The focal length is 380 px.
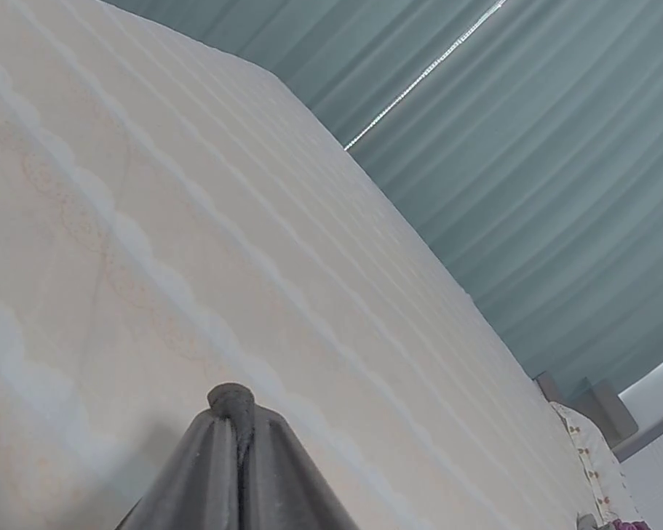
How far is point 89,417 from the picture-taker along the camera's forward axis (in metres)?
0.09

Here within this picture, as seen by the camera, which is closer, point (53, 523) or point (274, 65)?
point (53, 523)

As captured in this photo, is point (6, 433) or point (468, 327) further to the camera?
point (468, 327)

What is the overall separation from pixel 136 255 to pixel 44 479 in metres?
0.10

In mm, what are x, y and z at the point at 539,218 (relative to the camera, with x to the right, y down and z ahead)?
(810, -162, 1407)

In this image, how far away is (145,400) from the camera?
0.11m

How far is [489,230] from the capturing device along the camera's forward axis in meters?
1.45

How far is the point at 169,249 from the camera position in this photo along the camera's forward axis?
167mm

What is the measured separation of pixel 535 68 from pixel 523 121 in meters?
0.20

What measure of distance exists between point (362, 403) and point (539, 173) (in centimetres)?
141.6

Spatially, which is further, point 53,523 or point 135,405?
point 135,405

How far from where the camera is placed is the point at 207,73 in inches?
17.20

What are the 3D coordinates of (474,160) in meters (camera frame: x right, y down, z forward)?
(0.537, -0.373, 1.358)

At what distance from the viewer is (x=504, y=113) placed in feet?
4.21

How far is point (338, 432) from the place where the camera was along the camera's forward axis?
18.8cm

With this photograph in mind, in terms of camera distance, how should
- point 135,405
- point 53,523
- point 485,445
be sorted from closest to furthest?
1. point 53,523
2. point 135,405
3. point 485,445

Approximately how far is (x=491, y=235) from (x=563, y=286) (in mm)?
403

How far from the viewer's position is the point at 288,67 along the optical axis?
1311 mm

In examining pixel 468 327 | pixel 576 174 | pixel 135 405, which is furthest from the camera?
pixel 576 174

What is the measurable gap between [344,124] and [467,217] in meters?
0.58

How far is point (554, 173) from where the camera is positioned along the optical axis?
1.34 metres

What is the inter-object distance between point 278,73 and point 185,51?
0.99 metres

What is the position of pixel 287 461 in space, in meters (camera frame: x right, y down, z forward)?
(-0.008, 0.041, 0.074)
